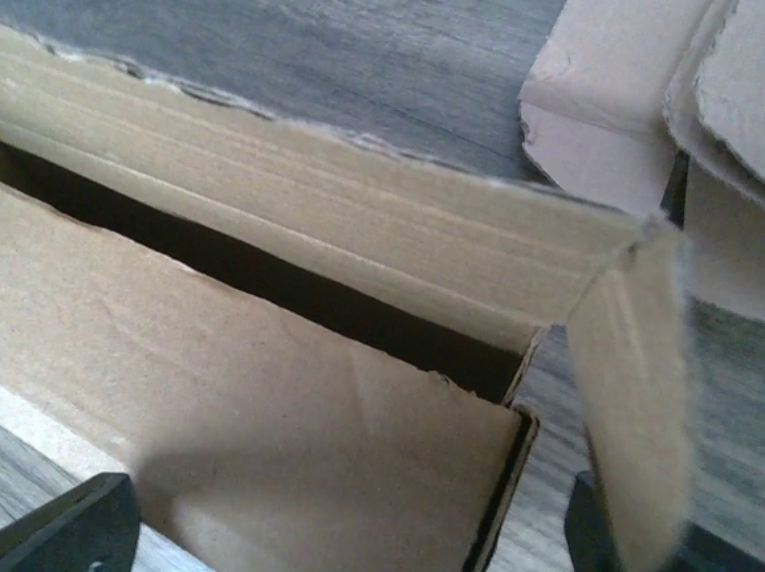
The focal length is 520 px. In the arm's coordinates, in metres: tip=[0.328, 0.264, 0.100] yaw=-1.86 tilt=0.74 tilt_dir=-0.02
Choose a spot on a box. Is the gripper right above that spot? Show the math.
Box: pixel (365, 476)
Spot straight below the gripper: (352, 504)
Error right in the image ≈ 0.004 m
Error up in the image ≈ 0.005 m
Image right, in the arm's axes = (cos(yaw), sin(yaw)) = (cos(-1.86), sin(-1.86)) = (-0.285, -0.958)
Image up, in the arm's axes = (-sin(yaw), cos(yaw)) = (0.958, -0.285)
Move = error right · image right + error up · image up = 0.004 · (-0.285, -0.958) + 0.005 · (0.958, -0.285) = (0.004, -0.005) m
Target = tip + move = (0.328, 0.264) + (0.004, -0.005) = (0.332, 0.259) m
Distance to move = √(0.004² + (-0.005)²) = 0.006 m
Lined up (within 0.02 m)? 0.006 < 0.02, so yes
